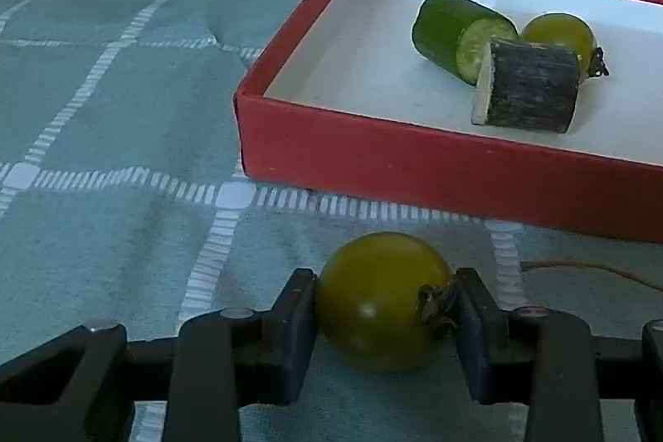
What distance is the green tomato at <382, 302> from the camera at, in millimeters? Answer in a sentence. The green tomato at <382, 302> sits 128 mm from the camera.
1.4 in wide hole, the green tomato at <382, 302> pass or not yes
